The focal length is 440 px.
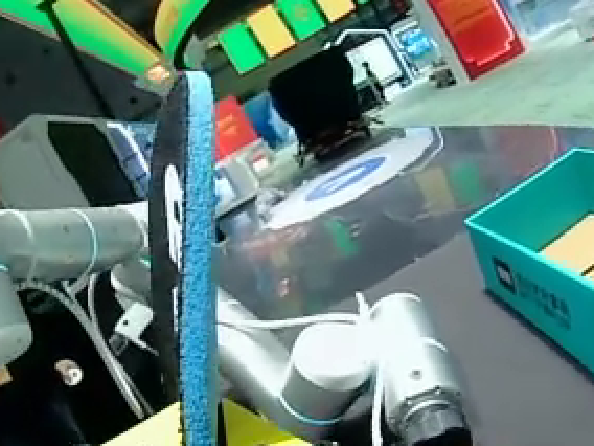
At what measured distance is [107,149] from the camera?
5920 mm

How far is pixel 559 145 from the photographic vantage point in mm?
3105

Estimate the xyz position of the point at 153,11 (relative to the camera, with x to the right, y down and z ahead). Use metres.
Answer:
(-2.604, -4.176, 7.632)

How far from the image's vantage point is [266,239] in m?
5.47

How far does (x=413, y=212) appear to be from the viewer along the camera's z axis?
3.76 meters

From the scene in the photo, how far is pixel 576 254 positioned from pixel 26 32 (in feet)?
28.10

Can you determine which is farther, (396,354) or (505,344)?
(505,344)

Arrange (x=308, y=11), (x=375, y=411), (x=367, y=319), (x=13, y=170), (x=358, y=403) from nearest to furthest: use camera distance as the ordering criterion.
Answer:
(x=375, y=411) → (x=367, y=319) → (x=358, y=403) → (x=13, y=170) → (x=308, y=11)

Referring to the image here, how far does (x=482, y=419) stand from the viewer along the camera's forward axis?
50.1 cm

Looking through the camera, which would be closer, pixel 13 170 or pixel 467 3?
pixel 13 170

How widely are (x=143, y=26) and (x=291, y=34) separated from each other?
2867 millimetres

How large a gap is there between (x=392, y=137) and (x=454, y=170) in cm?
259.0

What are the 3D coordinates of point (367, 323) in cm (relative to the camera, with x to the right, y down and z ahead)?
(9.5, 13.0, 57.0)

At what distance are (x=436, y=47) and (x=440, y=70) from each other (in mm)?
624

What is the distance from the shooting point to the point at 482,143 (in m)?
4.31

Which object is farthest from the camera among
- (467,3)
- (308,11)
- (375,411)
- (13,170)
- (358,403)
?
(308,11)

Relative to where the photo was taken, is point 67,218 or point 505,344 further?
point 505,344

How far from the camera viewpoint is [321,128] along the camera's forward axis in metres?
7.08

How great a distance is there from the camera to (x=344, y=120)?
7082mm

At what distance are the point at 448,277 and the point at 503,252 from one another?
0.904ft

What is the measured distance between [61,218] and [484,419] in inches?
23.86

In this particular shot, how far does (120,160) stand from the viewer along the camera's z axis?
6.05 m

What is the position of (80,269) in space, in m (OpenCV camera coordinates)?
(-0.282, 0.060, 0.530)
